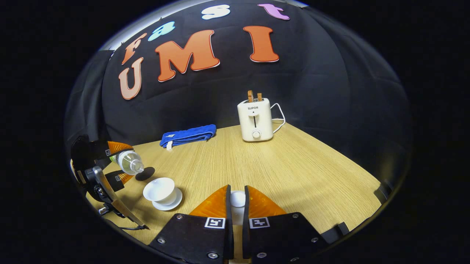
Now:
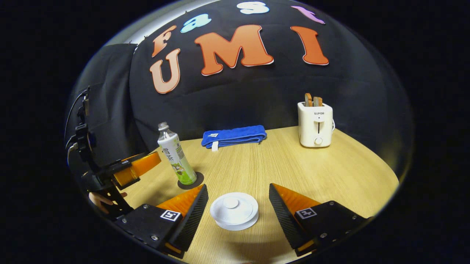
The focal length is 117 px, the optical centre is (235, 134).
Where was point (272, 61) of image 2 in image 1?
[218, 63]
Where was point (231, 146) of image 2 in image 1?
[183, 144]
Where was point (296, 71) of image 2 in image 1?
[242, 70]
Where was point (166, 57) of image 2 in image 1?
[132, 65]
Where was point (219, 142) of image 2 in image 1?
[173, 142]
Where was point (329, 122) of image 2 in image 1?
[266, 115]
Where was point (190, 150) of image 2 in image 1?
[150, 150]
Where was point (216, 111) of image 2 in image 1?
[171, 114]
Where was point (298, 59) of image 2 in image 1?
[246, 58]
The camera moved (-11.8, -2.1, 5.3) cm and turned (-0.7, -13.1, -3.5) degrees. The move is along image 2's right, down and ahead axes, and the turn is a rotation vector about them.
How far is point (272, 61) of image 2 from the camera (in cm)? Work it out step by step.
In image 1: (218, 63)
Lens distortion: too large to triangulate
Depth by eye ≈ 43.6 cm
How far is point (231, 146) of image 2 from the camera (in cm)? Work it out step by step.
In image 1: (183, 144)
Lens distortion: too large to triangulate
Depth by eye ≈ 55.3 cm
